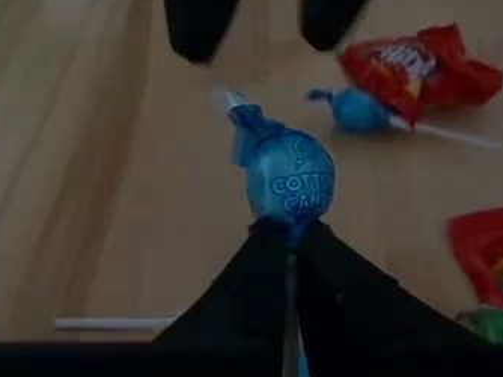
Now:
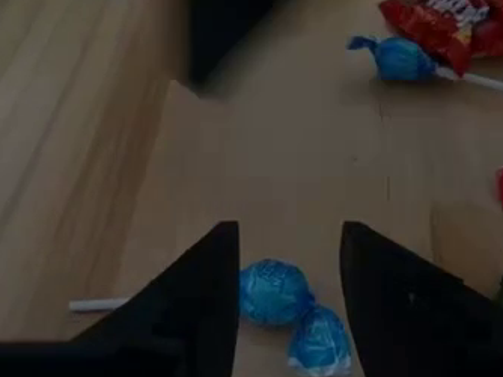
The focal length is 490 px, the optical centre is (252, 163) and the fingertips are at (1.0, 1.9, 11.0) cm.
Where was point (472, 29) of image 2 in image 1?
[421, 81]
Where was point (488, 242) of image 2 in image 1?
[439, 288]
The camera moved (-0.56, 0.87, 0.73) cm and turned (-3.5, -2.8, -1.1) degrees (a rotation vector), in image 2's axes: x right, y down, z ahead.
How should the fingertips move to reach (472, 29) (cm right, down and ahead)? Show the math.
Same point in image 1: (421, 81)
Lens distortion: small
With the camera's turn undone = (421, 81) rotated by (3.5, 2.8, 1.1) degrees = (452, 52)
Disparity in y = 52 - 29 = 23 px
Pixels from centre = 52 - 163 = -111 px
Depth = (focal length * move down - pixels from centre * move ahead) / disparity = (490 * 0.87 - (-111) * 0.73) / 23 = (426.3 - (-81.03)) / 23 = 507.33 / 23 = 22.1 cm
Right of the camera = (x - centre x) * depth / focal length = (472 - 252) * 22.1 / 490 = 9.9 cm
Down from the camera = (y - centre y) * depth / focal length = (29 - 163) * 22.1 / 490 = -6.0 cm
Offset = (right, down, depth) - fingertips = (9.9, -6.0, 22.1) - (1.0, 1.9, 11.0) = (8.9, -7.9, 11.1) cm
If I closed now, would that point be between the fingertips? no
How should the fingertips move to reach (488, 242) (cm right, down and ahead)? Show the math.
Same point in image 1: (439, 288)
Lens distortion: small
With the camera's turn undone = (439, 288) rotated by (3.5, 2.8, 1.1) degrees = (462, 263)
Disparity in x = 462 - 488 = -26 px
Pixels from centre = 462 - 252 = 210 px
Depth = (focal length * move right - pixels from centre * move ahead) / disparity = (490 * (-0.56) - 210 * 0.73) / (-26) = (-274.4 - 153.3) / (-26) = -427.7 / (-26) = 16.4 cm
Right of the camera = (x - centre x) * depth / focal length = (488 - 252) * 16.4 / 490 = 7.9 cm
Down from the camera = (y - centre y) * depth / focal length = (242 - 163) * 16.4 / 490 = 2.6 cm
Offset = (right, down, depth) - fingertips = (7.9, 2.6, 16.4) - (1.0, 1.9, 11.0) = (6.9, 0.7, 5.4) cm
If I closed now, would that point be between the fingertips? no
